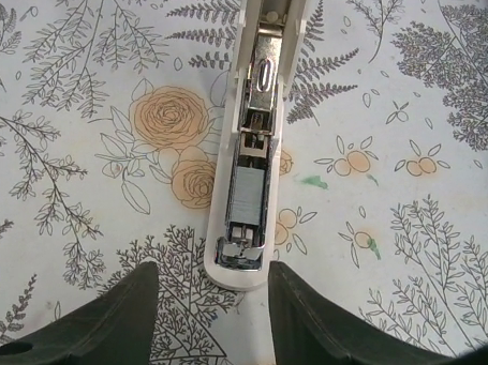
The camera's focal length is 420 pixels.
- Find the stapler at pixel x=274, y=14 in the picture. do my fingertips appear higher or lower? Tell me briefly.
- The fingertips are lower in the picture.
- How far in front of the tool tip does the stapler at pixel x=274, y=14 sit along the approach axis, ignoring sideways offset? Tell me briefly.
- About 9.8 centimeters.
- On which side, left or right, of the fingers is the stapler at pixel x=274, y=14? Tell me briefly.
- Right, as far as I can tell.
